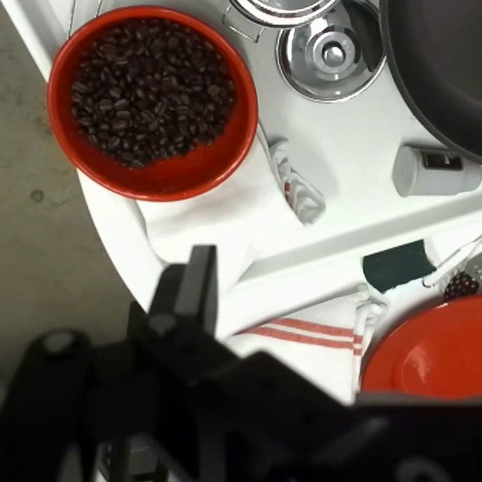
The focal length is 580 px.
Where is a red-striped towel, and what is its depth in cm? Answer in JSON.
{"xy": [306, 333], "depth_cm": 61.4}
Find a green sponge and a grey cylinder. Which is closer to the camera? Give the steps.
Green sponge: at (396, 266), depth: about 57.2 cm
Grey cylinder: at (436, 171), depth: about 49.8 cm
Compare the depths: 49.8 < 57.2
Closer: grey cylinder
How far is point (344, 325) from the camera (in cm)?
60.8
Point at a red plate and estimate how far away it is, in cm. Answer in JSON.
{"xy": [467, 349], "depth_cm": 64.2}
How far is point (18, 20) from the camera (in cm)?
44.2
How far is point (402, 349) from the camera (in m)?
0.63
